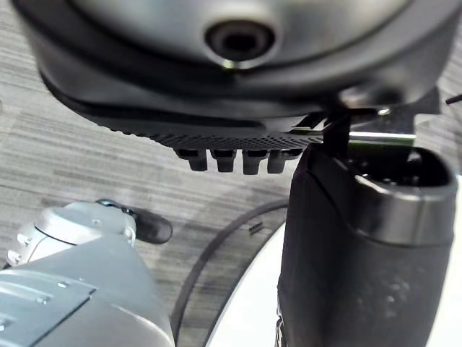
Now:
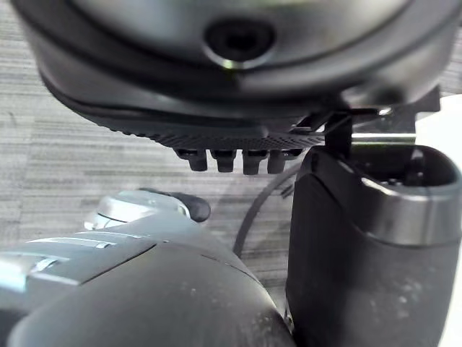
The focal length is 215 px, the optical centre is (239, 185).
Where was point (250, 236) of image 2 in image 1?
[208, 269]
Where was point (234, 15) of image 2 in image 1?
moved
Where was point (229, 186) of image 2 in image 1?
[198, 213]
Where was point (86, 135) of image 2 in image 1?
[66, 136]
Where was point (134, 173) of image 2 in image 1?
[104, 182]
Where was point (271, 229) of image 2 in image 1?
[231, 265]
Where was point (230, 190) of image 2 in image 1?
[198, 216]
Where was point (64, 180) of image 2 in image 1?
[31, 174]
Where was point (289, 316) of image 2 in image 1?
on the gripper
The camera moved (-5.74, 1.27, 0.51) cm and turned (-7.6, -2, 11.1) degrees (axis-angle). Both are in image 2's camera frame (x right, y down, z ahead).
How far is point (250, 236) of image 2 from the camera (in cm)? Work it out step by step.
In image 1: (208, 269)
Lens distortion: small
Corrected for the turn = (208, 269) rotated by (7.6, 2, -11.1) degrees = (230, 241)
Disparity in x = 230 - 250 = -20 px
Pixels from centre = 230 - 239 = -9 px
Depth = (focal length · move right - pixels from centre · move ahead) / disparity = (215 · (-5.74) - (-9) · 0.51) / (-20) = (-1234.1 - (-4.59)) / (-20) = -1229.51 / (-20) = 61.5 cm
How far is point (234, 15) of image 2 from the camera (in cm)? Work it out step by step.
In image 1: it moved, so can't triangulate
Estimated depth ≈ 3.7 cm
